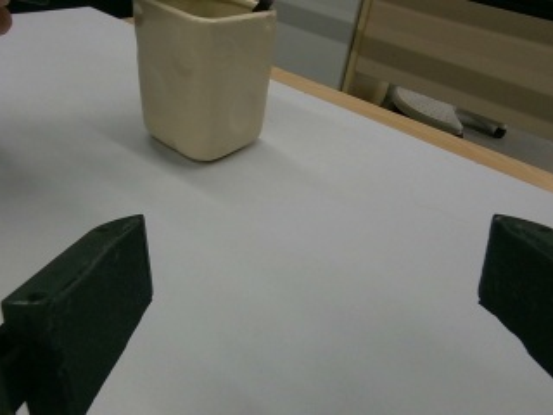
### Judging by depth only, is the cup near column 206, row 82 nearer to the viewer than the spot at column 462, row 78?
yes

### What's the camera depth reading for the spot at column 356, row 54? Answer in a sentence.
I'd estimate 1.427 m.

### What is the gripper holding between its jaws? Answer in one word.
nothing

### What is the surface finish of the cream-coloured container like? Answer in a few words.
smooth and glossy

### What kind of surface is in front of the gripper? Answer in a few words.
a white tabletop

